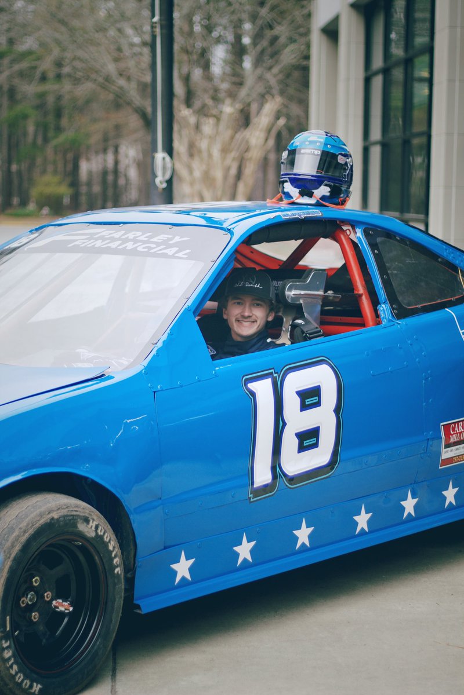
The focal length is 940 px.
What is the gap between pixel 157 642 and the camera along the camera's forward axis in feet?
11.8

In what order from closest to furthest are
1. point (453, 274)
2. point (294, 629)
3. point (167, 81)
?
1. point (294, 629)
2. point (453, 274)
3. point (167, 81)

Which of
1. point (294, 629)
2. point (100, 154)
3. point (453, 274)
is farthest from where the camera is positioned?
point (100, 154)

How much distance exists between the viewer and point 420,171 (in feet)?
40.7

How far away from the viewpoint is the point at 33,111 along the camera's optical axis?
42938 mm

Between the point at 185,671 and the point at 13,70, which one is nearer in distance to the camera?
the point at 185,671

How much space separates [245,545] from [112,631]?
624 mm

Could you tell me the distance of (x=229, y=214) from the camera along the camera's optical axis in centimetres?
395

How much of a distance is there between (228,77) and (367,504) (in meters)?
22.3

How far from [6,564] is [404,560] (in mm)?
2333

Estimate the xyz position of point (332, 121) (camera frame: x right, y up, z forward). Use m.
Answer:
(1.93, 4.34, 17.98)

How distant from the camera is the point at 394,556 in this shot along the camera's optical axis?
15.2 ft

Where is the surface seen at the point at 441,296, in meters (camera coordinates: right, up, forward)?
(1.00, 0.25, 4.49)

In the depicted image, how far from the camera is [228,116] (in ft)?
64.7

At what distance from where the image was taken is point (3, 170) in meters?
48.6

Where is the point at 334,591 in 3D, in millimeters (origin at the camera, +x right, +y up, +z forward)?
(453, -1079, 4156)

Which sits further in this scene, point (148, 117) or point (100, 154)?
point (100, 154)

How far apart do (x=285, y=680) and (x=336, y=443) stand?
0.95 metres

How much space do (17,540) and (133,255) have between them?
141 centimetres

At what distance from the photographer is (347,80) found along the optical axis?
15.1 m

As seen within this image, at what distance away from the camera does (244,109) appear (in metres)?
25.8

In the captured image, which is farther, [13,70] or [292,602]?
[13,70]

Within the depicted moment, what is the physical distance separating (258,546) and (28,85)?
2751cm
